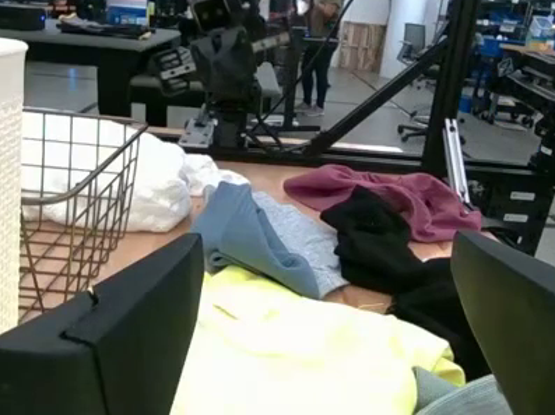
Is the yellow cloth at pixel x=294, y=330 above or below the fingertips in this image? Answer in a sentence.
The yellow cloth at pixel x=294, y=330 appears below the fingertips in the image.

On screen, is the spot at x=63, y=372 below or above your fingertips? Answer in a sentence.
The spot at x=63, y=372 appears below the fingertips in the image.

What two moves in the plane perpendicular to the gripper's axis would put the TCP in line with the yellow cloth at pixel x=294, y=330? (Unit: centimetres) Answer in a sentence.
The in-plane displacement from the gripper axis to the yellow cloth at pixel x=294, y=330 amounts to 0.3 centimetres to the left and 14.9 centimetres down.

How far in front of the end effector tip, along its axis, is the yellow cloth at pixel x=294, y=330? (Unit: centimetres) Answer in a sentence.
The forward offset of the yellow cloth at pixel x=294, y=330 from the gripper's fingertips along the tool axis is 14.9 centimetres.

